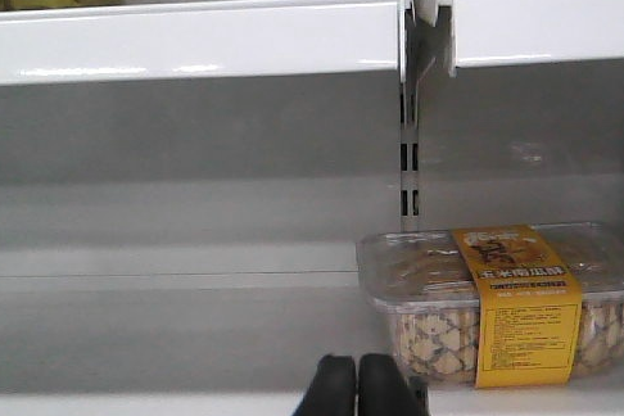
### What is the fingertip distance to the yellow label located at (x=528, y=289)?
A: 14.5 inches
B: 26.8 inches
C: 7.9 inches
D: 49.5 inches
A

